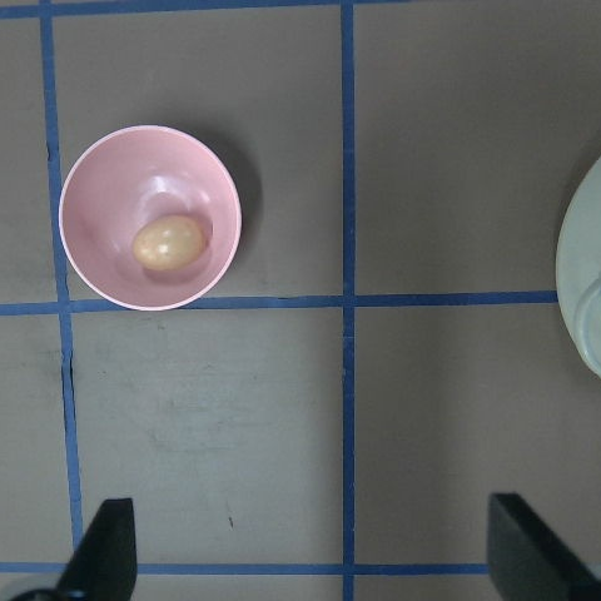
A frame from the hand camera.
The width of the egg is 5.7 centimeters.
